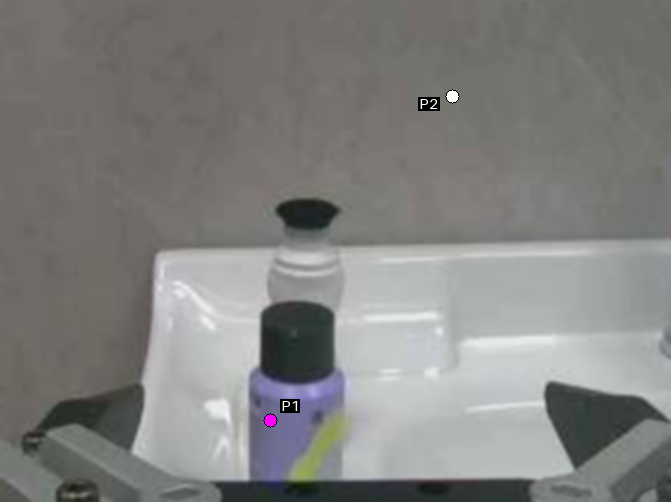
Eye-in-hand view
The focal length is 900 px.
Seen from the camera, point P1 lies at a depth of 0.412 metres.
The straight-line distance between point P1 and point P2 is 0.326 metres.
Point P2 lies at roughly 0.652 metres from the camera.
